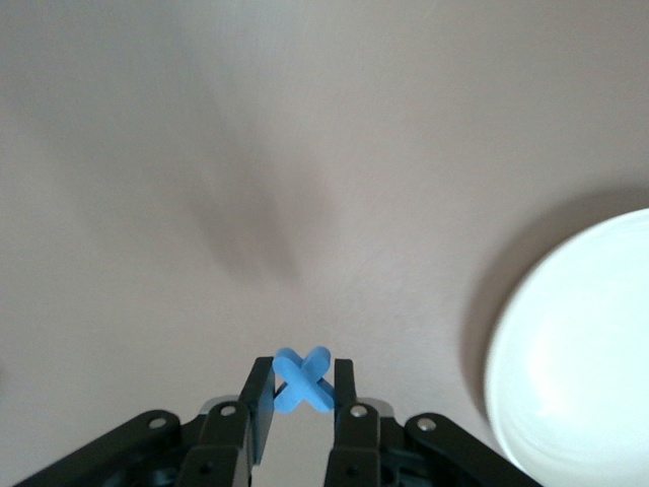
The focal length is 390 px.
**Question:** What's the depth of the point at 557,175 in this frame in centimeters? No need to be exact.
**Answer:** Approximately 24 cm.

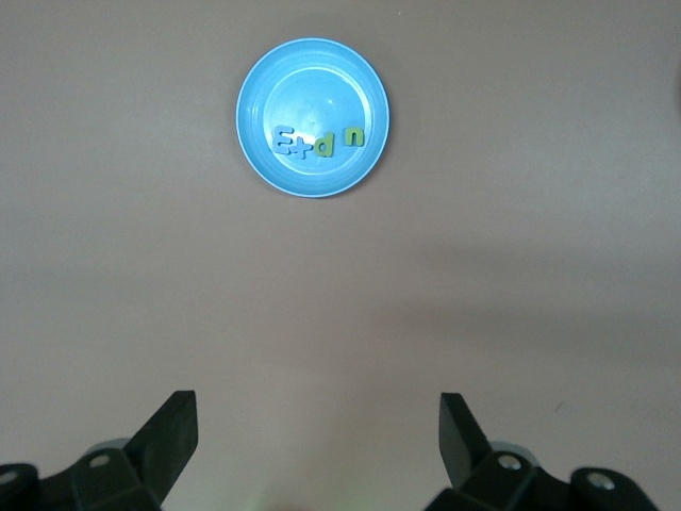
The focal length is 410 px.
**Question:** What's the depth of the blue plate at 255,128 in this frame in centimeters? No need to be exact.
**Answer:** Approximately 55 cm.

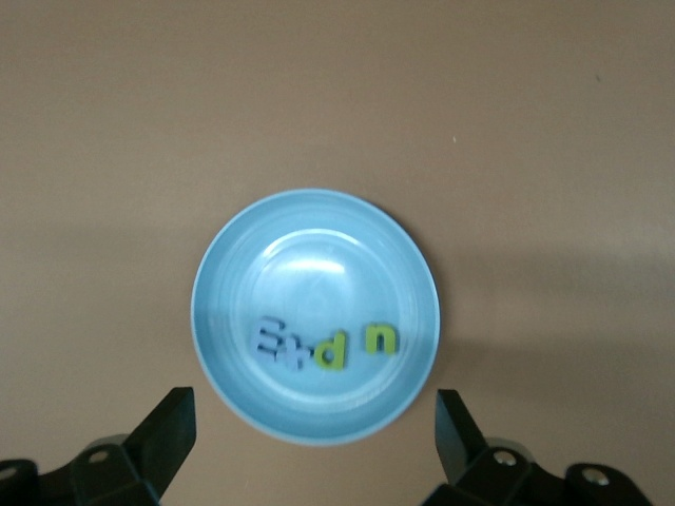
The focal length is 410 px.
**Question:** What's the depth of the blue plate at 244,264 in this frame in centimeters? No need to be exact.
**Answer:** Approximately 34 cm.

